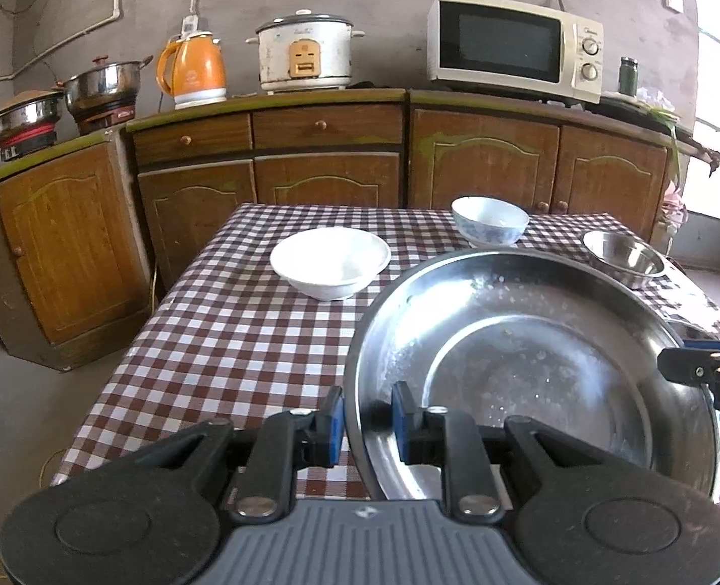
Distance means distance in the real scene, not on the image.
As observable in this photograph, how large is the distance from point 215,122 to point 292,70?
0.241m

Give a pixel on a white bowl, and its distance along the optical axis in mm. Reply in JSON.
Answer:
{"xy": [329, 262], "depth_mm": 521}

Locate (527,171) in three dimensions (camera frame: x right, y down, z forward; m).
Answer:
(0.412, -0.306, 0.838)

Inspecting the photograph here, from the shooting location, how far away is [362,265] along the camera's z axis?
1.663 feet

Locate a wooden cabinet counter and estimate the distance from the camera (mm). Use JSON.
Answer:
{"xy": [331, 131], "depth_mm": 847}

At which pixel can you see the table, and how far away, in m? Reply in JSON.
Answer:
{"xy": [240, 328], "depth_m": 0.427}

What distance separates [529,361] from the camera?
7.44 inches

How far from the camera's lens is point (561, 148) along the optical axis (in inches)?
31.37

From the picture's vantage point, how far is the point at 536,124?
2.546ft

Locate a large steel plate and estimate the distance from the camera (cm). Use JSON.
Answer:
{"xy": [538, 368], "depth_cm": 18.6}

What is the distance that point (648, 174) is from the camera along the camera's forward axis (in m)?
0.784

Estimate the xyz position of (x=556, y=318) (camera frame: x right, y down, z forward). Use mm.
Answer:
(119, 15, 207)

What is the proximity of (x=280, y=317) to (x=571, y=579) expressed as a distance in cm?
43.1

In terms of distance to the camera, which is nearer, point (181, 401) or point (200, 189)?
point (181, 401)

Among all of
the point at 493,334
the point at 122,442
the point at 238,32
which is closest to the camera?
the point at 493,334

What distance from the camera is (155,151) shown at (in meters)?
0.876

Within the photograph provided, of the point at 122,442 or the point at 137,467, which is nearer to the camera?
the point at 137,467

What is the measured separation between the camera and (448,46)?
2.526 feet

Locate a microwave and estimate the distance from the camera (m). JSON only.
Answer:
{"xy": [515, 46], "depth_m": 0.745}

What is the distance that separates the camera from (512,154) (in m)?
0.824

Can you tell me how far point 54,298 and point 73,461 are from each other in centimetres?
89.7

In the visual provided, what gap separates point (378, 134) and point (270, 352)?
0.645 metres
